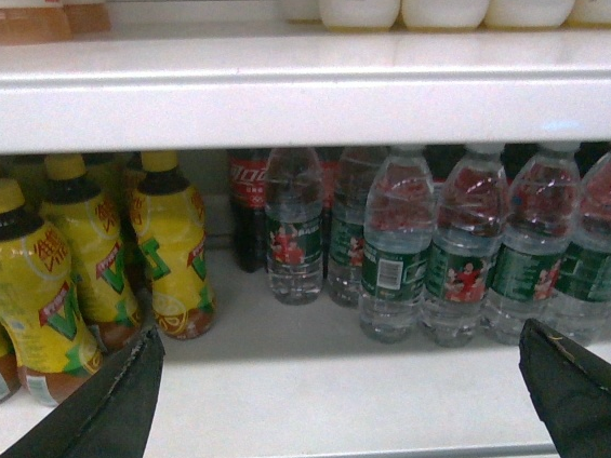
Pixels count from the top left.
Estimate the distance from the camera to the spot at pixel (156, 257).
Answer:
40.1 cm from the camera.
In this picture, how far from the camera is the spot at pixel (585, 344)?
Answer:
Roughly 44.7 cm from the viewpoint.
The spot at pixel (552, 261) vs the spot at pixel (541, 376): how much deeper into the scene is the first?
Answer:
Roughly 30.9 cm farther from the camera.
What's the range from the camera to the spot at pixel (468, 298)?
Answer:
Somewhere near 41.5 cm.
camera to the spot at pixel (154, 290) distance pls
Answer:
Somewhere near 42.9 cm.
